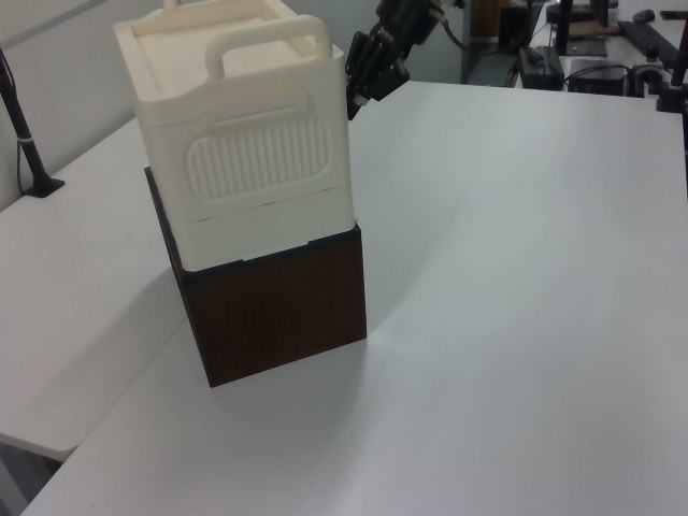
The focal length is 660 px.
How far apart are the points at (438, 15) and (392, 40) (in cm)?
6.2
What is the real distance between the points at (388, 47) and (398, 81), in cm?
4.5
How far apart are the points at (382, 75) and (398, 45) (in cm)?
4.1
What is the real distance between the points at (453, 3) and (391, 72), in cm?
11.3
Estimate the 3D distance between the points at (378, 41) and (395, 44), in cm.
2.5
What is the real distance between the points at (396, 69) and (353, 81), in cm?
8.9
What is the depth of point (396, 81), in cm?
81.4
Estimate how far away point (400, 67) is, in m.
0.80
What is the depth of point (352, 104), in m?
0.85
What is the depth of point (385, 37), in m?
0.83
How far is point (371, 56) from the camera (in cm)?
83.2
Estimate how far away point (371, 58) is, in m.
0.83
